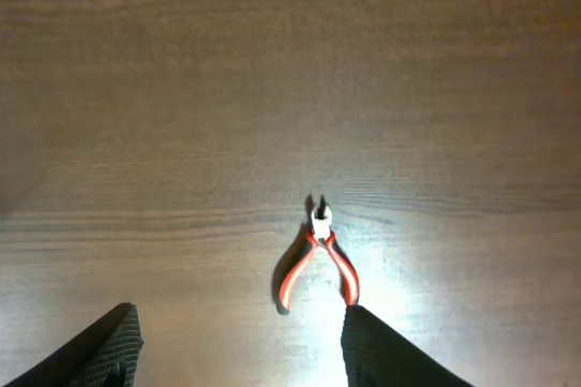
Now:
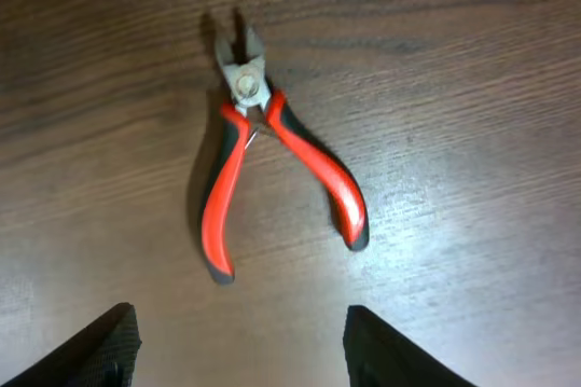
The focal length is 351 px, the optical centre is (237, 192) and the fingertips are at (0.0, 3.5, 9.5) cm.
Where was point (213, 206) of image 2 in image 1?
[290, 275]
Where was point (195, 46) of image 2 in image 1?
[301, 206]
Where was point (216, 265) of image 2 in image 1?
[283, 304]
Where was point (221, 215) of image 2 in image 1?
[292, 280]
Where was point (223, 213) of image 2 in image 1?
[293, 280]
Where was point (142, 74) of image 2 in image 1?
[275, 212]
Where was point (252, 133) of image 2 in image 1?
[317, 247]
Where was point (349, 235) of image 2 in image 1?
[349, 299]
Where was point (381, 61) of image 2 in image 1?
[378, 225]
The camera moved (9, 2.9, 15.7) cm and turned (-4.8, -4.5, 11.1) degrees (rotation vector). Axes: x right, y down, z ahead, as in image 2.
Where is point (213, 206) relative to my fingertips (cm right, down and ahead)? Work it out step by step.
Match in image 1: (290, 275)
Lens distortion: small
With the camera's turn undone = (290, 275) rotated by (4.8, 4.5, -11.1) degrees = (330, 231)
Parallax in x = 330 - 213 = 117 px
Pixels from centre = 330 - 237 = 93 px
Depth = (focal length * move right - pixels from centre * move ahead) / parallax = (351 * 9 - 93 * 15.7) / 117 = (3159 - 1460.1) / 117 = 1698.9 / 117 = 14.5 cm
Right of the camera = (x - centre x) * depth / focal length = (213 - 237) * 14.5 / 351 = -1.0 cm
Down from the camera = (y - centre y) * depth / focal length = (206 - 192) * 14.5 / 351 = 0.6 cm
From the fingertips = (right, down, depth) - fingertips = (-1.0, 0.6, 14.5) - (0.0, 3.5, 9.5) = (-1.0, -2.9, 5.0) cm
Between the fingers? no
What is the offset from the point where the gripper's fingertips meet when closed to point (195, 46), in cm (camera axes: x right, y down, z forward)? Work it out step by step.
Match in image 1: (301, 206)
Lens distortion: small
With the camera's turn undone = (301, 206) rotated by (4.8, 4.5, -11.1) degrees = (329, 161)
Parallax in x = 329 - 195 = 134 px
Pixels from centre = 329 - 237 = 92 px
Depth = (focal length * move right - pixels from centre * move ahead) / parallax = (351 * 9 - 92 * 15.7) / 134 = (3159 - 1444.4) / 134 = 1714.6 / 134 = 12.8 cm
Right of the camera = (x - centre x) * depth / focal length = (195 - 237) * 12.8 / 351 = -1.5 cm
Down from the camera = (y - centre y) * depth / focal length = (46 - 192) * 12.8 / 351 = -5.3 cm
From the fingertips = (right, down, depth) - fingertips = (-1.5, -5.3, 12.8) - (0.0, 3.5, 9.5) = (-1.5, -8.8, 3.3) cm
Between the fingers? no
